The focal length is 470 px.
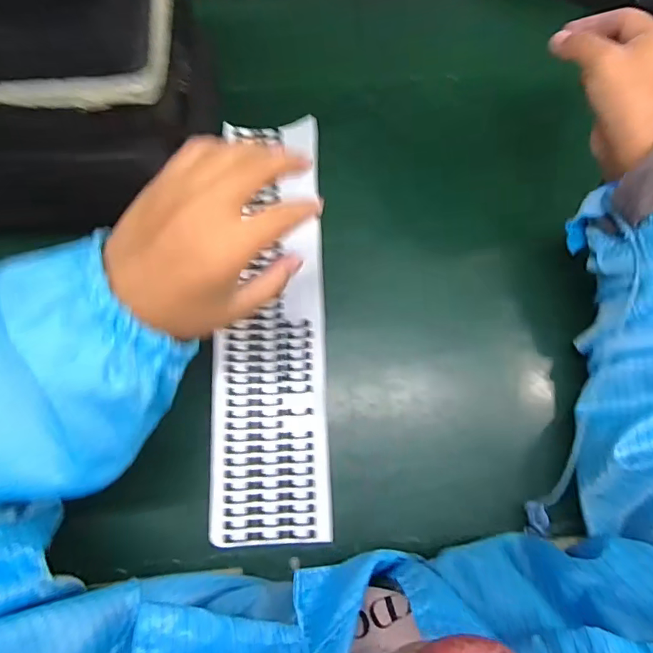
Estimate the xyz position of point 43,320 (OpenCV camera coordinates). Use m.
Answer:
(-0.125, -0.003, 0.206)

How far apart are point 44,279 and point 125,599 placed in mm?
157

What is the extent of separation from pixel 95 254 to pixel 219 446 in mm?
156

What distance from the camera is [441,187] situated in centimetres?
39.1

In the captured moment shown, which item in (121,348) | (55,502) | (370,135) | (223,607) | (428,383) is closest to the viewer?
(121,348)

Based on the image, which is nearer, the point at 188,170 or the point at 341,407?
the point at 188,170

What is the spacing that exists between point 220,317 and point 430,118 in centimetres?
29.5

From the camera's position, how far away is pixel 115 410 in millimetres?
212

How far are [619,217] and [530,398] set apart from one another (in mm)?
132

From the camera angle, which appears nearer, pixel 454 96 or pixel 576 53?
pixel 576 53

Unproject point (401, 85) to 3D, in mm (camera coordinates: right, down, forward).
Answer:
(68, -220, 424)

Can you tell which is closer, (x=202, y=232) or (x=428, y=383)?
(x=202, y=232)

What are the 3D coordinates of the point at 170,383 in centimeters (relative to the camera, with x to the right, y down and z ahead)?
(-7.9, 2.9, 23.7)

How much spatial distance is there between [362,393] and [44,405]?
0.654 feet

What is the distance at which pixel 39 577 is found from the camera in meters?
0.212

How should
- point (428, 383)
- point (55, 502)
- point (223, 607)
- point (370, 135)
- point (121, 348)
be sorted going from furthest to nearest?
point (370, 135), point (428, 383), point (55, 502), point (223, 607), point (121, 348)

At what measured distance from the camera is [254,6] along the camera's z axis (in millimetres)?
437

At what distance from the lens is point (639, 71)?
0.277 m

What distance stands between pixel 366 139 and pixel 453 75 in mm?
104

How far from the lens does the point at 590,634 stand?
16.8cm

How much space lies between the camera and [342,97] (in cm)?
42.1

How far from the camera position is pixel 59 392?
20.4 centimetres

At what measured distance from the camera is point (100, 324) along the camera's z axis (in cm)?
20.9
